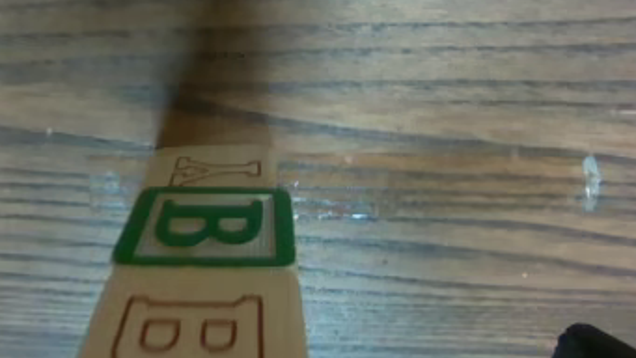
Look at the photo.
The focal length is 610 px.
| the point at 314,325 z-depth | 0.17 meters |
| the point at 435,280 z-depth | 0.17 meters |
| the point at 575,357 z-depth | 0.09 meters |
